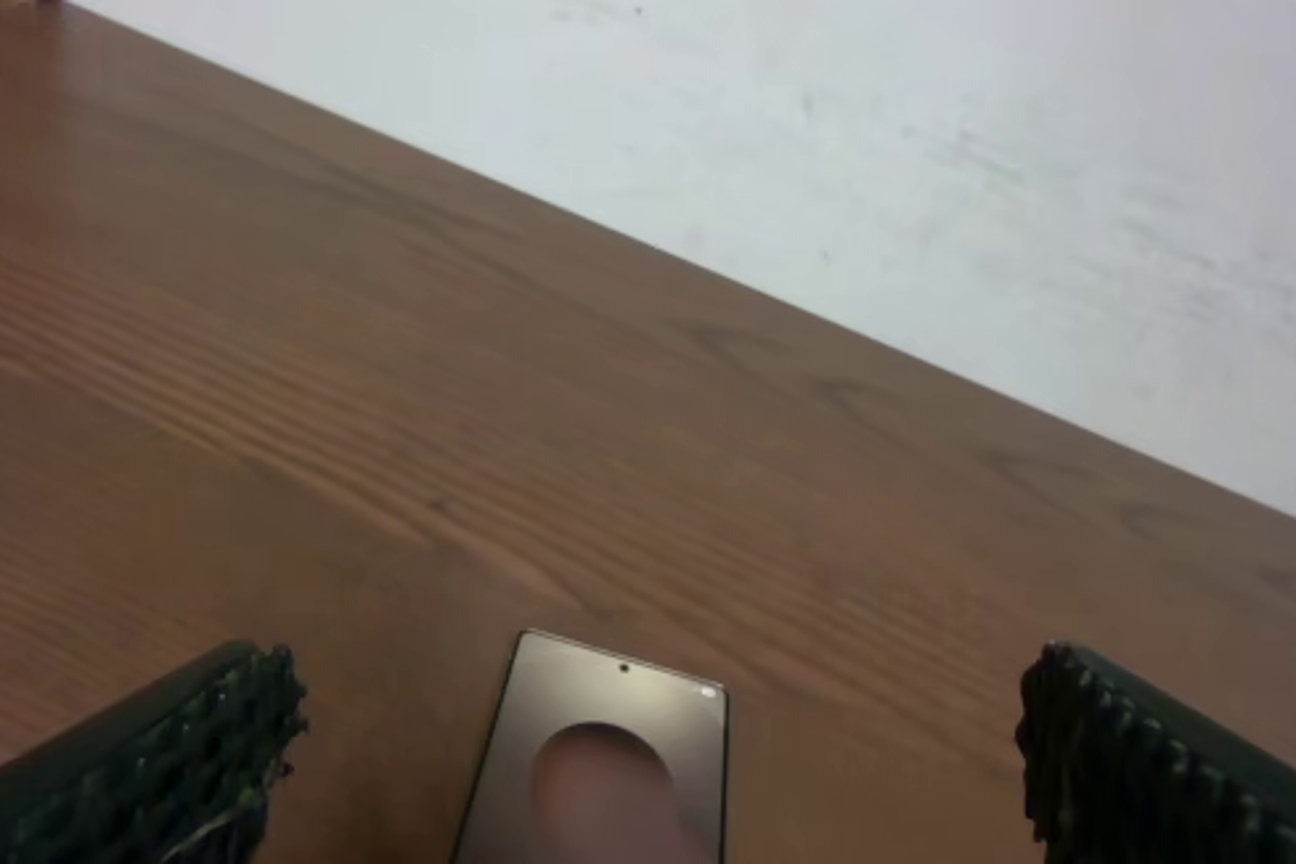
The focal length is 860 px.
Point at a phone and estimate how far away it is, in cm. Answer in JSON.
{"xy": [597, 788], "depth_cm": 26.2}
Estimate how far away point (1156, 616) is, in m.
0.448
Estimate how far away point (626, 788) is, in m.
0.266
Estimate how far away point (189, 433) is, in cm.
32.5
